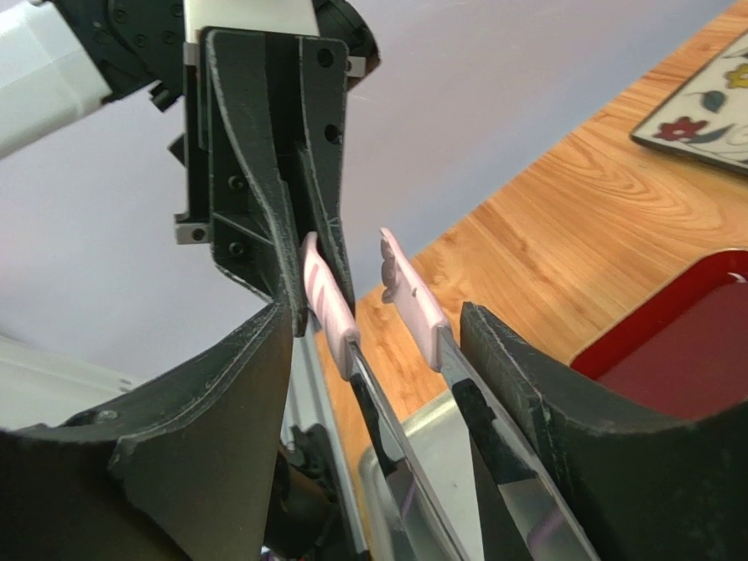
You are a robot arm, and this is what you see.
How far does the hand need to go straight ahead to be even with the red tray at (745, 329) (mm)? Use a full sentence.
Counting only the direction the gripper points, the red tray at (745, 329) is ahead of the jaw tips by 110 millimeters.
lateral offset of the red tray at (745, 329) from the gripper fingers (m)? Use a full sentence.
Lining my fingers up with the red tray at (745, 329) takes a sideways move of 0.251 meters right.
